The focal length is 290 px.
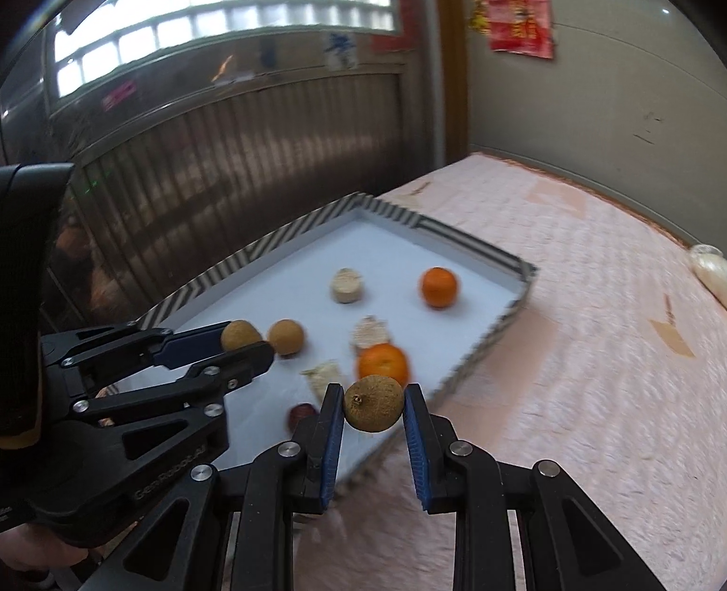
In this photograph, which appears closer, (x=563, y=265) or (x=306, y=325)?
(x=306, y=325)

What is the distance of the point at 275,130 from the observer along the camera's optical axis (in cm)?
38.6

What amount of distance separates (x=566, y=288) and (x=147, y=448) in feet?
1.062

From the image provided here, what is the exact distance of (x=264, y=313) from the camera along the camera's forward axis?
248 mm

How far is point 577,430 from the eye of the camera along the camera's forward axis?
138mm

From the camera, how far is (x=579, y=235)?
1.001 ft

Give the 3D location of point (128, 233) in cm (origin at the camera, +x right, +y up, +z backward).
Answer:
(-30.7, 8.9, -28.4)

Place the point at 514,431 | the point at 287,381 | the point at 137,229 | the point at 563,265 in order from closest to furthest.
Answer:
the point at 514,431 → the point at 287,381 → the point at 563,265 → the point at 137,229

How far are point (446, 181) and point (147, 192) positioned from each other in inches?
17.58

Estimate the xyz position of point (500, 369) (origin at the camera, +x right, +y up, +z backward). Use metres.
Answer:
(0.096, -0.050, -0.183)

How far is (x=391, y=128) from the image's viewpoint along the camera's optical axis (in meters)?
0.554

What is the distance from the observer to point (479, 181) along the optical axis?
440 mm

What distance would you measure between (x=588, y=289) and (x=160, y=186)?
0.516 metres

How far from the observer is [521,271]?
21.8 cm

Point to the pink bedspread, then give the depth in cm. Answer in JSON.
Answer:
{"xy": [602, 362], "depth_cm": 17.1}

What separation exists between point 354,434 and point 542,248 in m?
0.282

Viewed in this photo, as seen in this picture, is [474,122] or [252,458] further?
[474,122]

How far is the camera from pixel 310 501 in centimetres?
6.0
